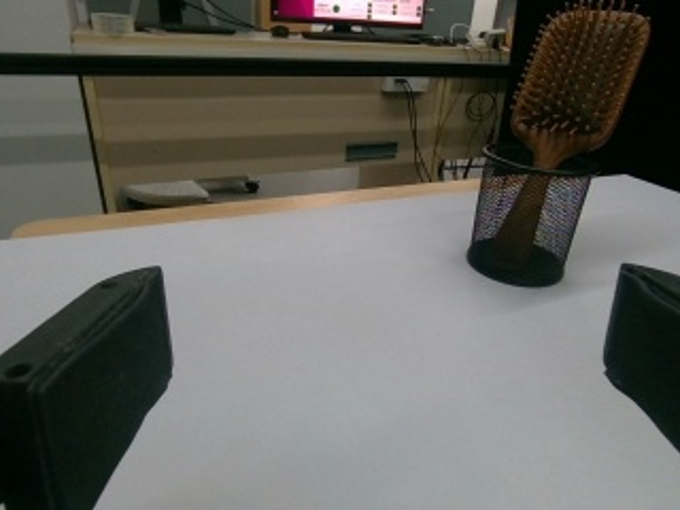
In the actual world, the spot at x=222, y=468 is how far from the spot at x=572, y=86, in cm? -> 36.7 centimeters
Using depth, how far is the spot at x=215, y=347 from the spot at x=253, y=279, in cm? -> 8.6 centimeters
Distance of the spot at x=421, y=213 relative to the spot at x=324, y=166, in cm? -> 118.4 centimeters
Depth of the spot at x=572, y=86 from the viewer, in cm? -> 36.4 centimeters
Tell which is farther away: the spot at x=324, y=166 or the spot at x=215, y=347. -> The spot at x=324, y=166
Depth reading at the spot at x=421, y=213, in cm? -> 50.6 centimeters
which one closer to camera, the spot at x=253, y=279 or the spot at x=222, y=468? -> The spot at x=222, y=468
